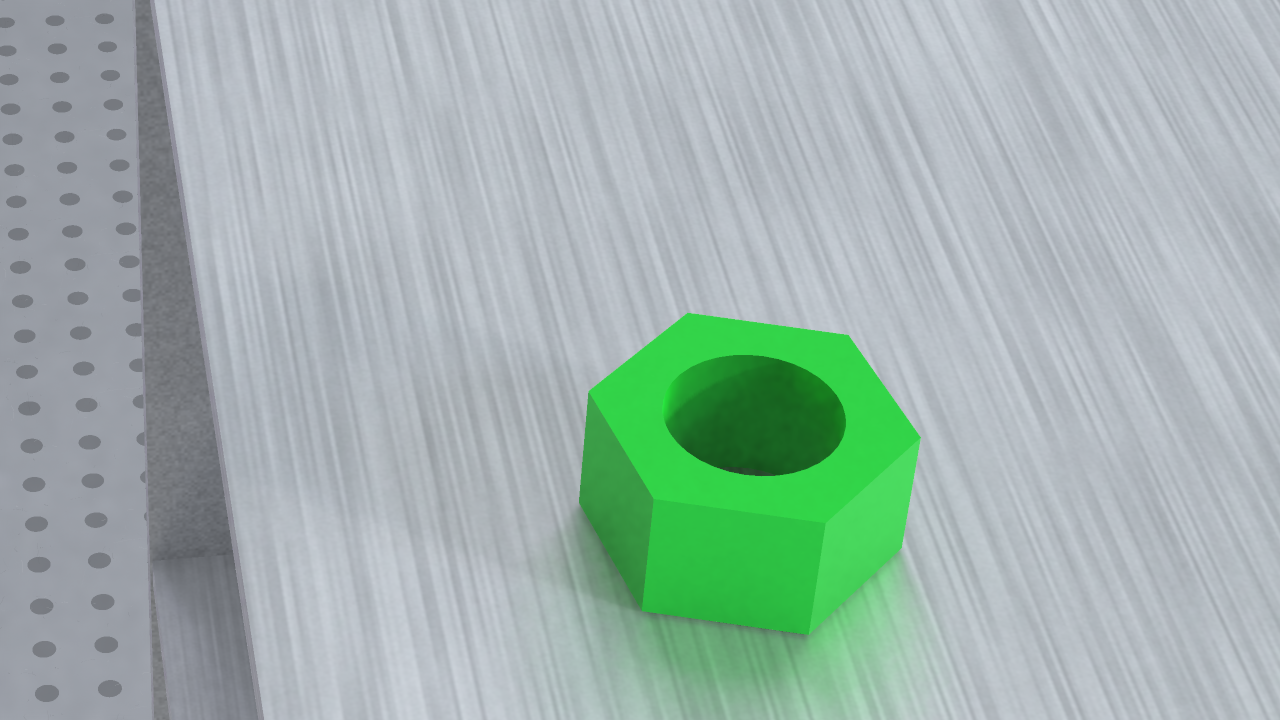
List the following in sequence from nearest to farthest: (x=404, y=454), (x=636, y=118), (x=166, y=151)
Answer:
(x=404, y=454), (x=636, y=118), (x=166, y=151)

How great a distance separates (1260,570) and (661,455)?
87mm

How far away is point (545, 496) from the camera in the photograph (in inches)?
17.82

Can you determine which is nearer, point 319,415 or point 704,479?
point 704,479

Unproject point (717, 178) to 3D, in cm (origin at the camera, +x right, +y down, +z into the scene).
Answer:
(1.2, -2.8, 51.1)

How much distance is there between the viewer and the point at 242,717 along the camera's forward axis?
63.9 cm

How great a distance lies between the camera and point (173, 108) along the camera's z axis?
1.688 feet

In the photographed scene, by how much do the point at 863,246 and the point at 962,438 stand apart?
0.146 feet

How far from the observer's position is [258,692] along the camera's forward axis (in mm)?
423

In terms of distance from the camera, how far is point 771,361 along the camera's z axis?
44.7 centimetres

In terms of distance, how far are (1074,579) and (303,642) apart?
0.105 meters

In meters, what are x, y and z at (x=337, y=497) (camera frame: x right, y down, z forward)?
(-0.041, 0.019, 0.449)

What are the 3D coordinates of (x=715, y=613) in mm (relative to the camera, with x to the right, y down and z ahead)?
(10, 33, 435)

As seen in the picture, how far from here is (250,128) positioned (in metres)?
0.512

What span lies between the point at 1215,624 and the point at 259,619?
0.418ft

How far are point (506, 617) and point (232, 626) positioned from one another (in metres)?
0.233

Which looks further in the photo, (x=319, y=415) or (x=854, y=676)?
(x=319, y=415)

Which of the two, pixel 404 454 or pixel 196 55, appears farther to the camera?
pixel 196 55

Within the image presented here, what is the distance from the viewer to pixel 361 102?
0.519m

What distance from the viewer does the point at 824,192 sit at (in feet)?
1.675

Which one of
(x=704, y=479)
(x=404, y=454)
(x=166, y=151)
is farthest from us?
(x=166, y=151)

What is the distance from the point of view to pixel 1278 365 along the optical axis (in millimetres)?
487

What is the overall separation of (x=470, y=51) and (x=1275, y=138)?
0.130 m
